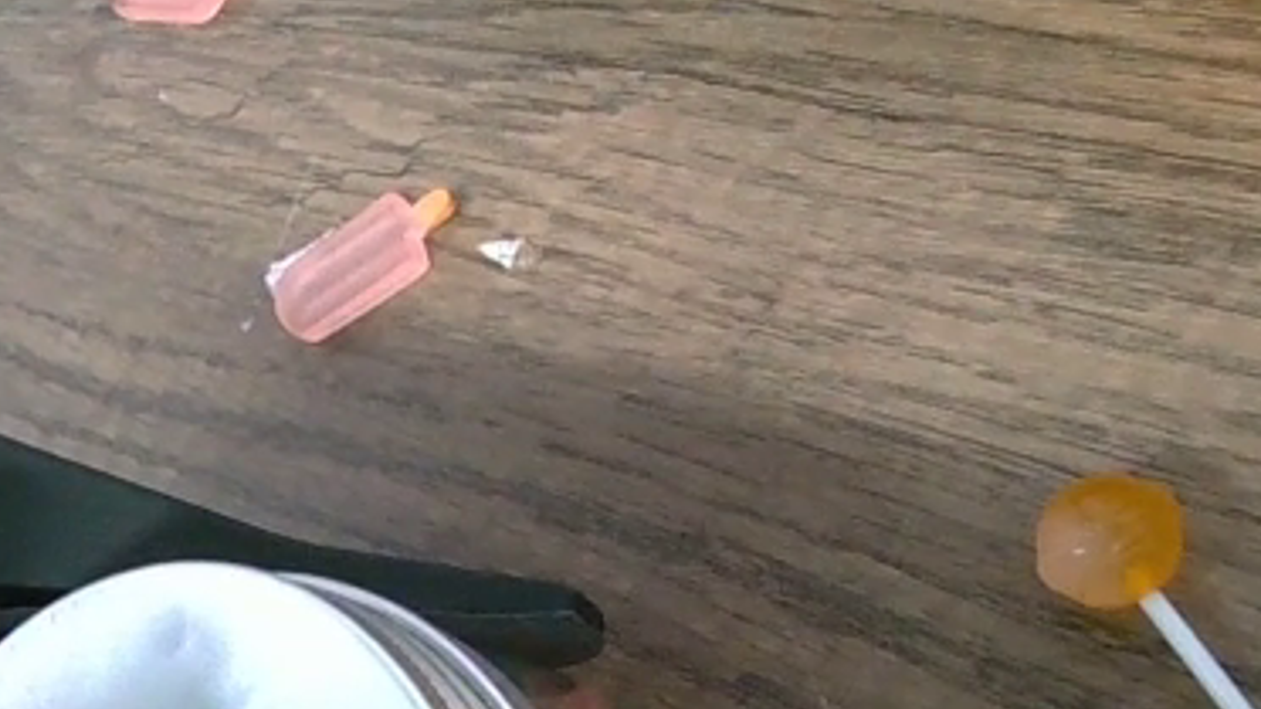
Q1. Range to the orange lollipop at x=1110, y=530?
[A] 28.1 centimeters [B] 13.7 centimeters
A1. [B]

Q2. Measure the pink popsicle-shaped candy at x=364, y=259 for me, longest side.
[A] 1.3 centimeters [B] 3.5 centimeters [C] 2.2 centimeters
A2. [B]

